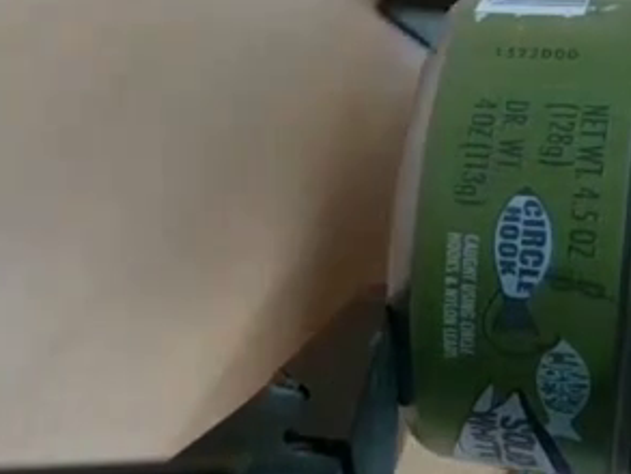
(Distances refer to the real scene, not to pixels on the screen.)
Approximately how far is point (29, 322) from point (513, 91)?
0.097 meters

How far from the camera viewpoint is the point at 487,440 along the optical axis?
0.093 m

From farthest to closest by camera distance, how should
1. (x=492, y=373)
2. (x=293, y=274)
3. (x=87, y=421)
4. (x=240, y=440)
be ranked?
1. (x=293, y=274)
2. (x=87, y=421)
3. (x=492, y=373)
4. (x=240, y=440)

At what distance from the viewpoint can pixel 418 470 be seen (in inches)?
8.22

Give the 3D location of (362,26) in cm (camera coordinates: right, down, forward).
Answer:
(1.3, -5.8, 19.3)

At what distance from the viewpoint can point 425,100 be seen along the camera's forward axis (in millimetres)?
93

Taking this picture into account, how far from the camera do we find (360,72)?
19.9 cm

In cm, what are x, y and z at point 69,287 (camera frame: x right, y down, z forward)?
(-4.5, 0.9, 14.2)

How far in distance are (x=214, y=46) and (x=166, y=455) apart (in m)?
0.098

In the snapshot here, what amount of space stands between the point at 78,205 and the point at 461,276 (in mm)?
81

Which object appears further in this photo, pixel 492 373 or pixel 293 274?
pixel 293 274

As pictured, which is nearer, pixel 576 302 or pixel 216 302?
pixel 576 302

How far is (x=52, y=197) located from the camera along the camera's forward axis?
0.133 m

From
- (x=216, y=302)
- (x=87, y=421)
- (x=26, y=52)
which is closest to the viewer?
(x=26, y=52)

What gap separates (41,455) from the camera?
0.150m

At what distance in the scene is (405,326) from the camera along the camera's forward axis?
0.092 metres

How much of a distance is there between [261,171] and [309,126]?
0.065 ft

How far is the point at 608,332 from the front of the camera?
8.0 cm

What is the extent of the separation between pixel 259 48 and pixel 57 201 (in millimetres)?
57

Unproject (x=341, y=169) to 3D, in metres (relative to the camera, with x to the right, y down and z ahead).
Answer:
(0.008, -0.020, 0.205)

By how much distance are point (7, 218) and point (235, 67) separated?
0.057 metres

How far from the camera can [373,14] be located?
0.195 m

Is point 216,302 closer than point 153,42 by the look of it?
No
